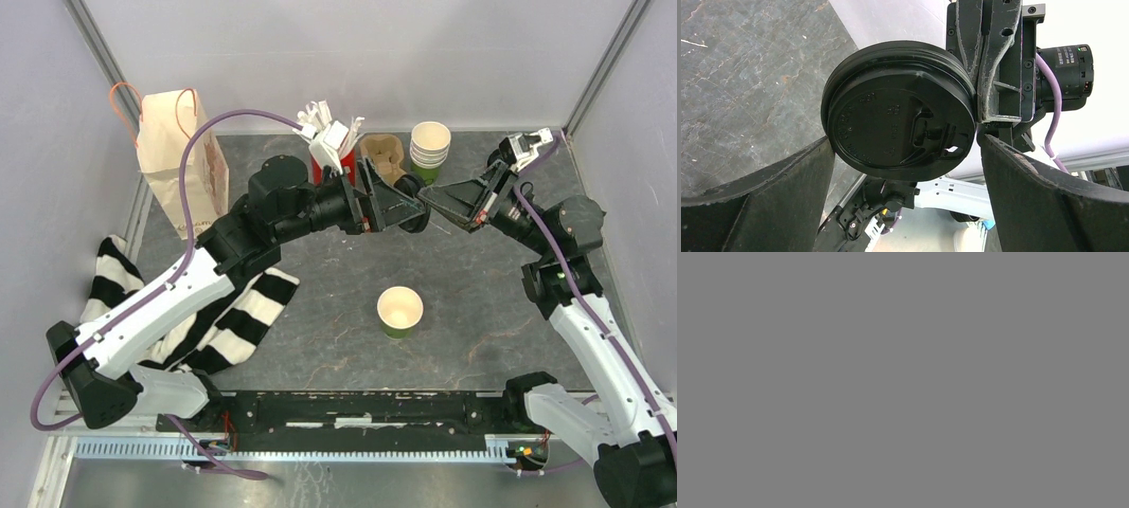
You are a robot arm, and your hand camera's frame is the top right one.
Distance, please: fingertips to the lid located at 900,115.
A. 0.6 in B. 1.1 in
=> B
